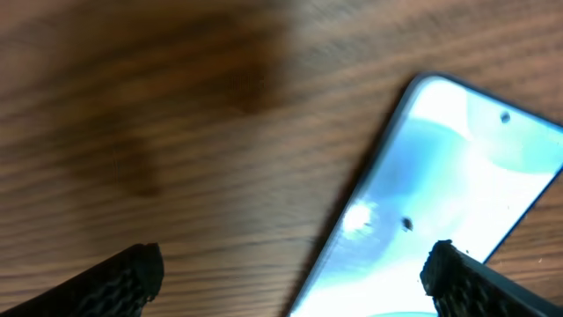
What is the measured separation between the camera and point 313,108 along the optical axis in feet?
0.34

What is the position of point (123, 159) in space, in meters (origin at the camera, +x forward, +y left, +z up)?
(0.107, 0.060, 0.000)

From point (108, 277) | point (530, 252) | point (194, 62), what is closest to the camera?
point (108, 277)

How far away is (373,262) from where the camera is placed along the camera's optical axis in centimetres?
13.6

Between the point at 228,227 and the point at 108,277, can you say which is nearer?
the point at 108,277

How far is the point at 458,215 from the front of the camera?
128 millimetres

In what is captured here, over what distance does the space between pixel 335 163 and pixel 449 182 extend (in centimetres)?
5.1

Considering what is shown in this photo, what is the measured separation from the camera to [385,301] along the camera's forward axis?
149mm

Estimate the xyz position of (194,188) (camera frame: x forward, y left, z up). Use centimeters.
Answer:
(11.4, 3.5, -1.2)

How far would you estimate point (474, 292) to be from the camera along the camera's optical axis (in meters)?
0.07

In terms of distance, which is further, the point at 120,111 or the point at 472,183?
the point at 472,183

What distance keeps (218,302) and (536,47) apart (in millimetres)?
170

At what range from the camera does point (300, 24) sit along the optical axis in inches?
3.63

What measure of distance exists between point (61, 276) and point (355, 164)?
139mm

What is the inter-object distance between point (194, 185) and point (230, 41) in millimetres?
56

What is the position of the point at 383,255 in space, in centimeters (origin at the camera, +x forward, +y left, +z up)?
(13.5, -4.8, -4.6)

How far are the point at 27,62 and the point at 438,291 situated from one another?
149 mm

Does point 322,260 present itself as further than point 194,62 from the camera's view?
Yes

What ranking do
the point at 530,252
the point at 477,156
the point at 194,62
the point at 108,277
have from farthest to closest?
the point at 530,252, the point at 477,156, the point at 194,62, the point at 108,277

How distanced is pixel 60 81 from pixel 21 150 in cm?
3.2

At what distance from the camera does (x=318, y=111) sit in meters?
0.10

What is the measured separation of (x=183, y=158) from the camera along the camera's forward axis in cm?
10.8

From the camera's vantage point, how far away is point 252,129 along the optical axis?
0.347 ft
